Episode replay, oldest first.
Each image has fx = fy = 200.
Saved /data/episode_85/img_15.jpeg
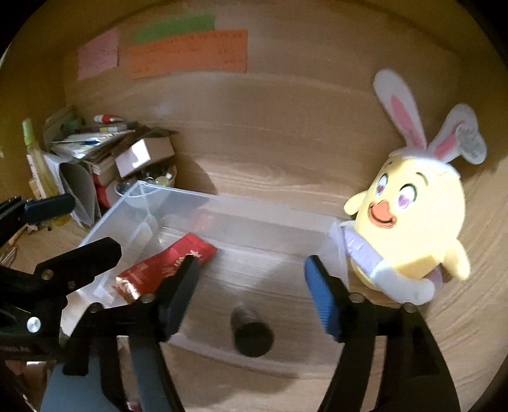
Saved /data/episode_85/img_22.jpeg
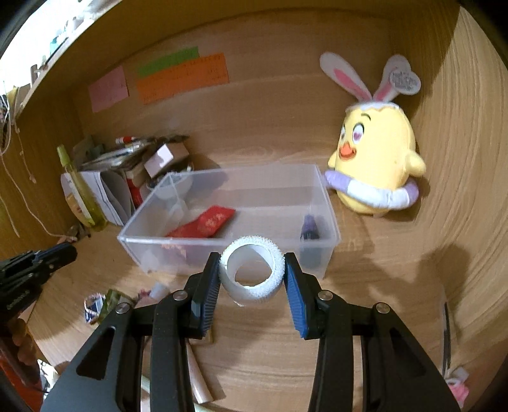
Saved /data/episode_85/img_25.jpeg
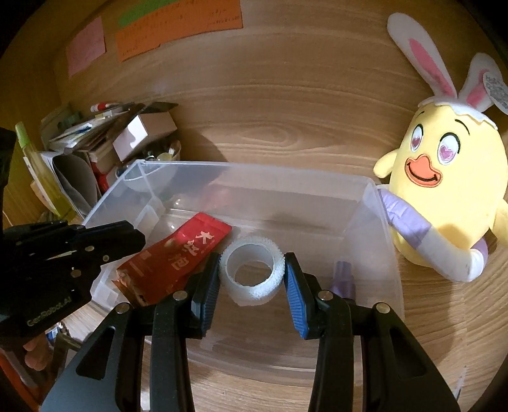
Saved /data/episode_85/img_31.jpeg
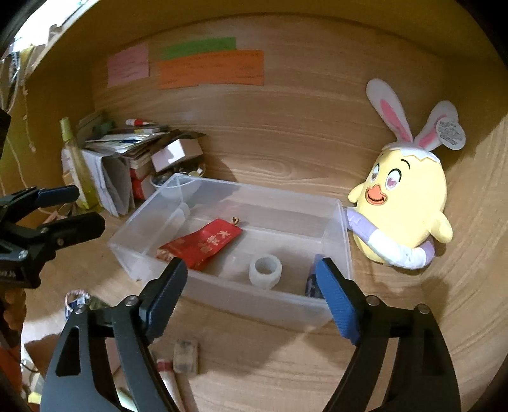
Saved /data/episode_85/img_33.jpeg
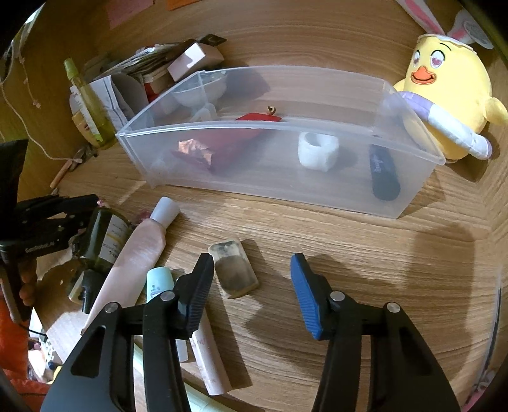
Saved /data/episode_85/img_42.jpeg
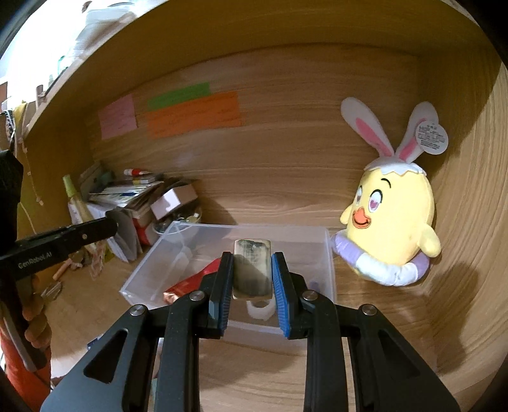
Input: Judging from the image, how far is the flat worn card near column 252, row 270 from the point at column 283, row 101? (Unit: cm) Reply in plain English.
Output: 27.1cm
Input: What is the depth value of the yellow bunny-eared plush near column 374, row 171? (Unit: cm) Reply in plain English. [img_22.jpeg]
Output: Depth: 21.4cm.
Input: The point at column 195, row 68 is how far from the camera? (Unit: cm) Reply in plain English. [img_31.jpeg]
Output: The depth is 27.5cm.
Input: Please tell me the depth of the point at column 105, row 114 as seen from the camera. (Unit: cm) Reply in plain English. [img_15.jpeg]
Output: Approximately 28.1cm.
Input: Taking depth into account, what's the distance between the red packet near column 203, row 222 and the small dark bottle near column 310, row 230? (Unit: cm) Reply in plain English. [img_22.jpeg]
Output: Somewhere around 16.7cm.
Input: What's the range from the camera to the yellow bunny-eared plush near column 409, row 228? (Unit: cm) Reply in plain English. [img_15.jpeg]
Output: Maybe 14.5cm.
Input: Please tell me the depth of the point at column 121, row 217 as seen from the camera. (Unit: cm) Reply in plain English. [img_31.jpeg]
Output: Approximately 33.1cm.
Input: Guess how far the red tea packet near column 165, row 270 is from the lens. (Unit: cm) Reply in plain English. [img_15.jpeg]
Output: Around 20.7cm.
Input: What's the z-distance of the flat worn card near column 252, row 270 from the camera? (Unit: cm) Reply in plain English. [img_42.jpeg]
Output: Around 11.9cm.
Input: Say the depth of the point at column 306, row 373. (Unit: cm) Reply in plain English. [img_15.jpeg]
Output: The point at column 306, row 373 sits about 14.0cm away.
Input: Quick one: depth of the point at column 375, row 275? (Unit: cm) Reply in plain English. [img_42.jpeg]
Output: About 18.9cm.
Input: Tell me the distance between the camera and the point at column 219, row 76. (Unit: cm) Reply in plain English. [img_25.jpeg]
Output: It's about 20.6cm away.
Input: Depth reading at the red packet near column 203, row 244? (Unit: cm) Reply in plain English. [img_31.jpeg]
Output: That's 27.0cm.
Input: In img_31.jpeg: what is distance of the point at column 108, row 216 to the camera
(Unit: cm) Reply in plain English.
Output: It's about 33.2cm away.
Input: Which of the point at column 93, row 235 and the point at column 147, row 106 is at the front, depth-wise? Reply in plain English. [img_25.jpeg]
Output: The point at column 93, row 235 is closest.
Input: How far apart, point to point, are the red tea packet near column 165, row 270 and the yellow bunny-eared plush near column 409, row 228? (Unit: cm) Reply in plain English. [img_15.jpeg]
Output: Around 26.7cm.
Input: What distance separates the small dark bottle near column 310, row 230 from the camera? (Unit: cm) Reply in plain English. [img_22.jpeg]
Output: That's 25.0cm.
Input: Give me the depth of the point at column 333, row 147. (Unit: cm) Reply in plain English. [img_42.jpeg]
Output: It's roughly 29.8cm from the lens.
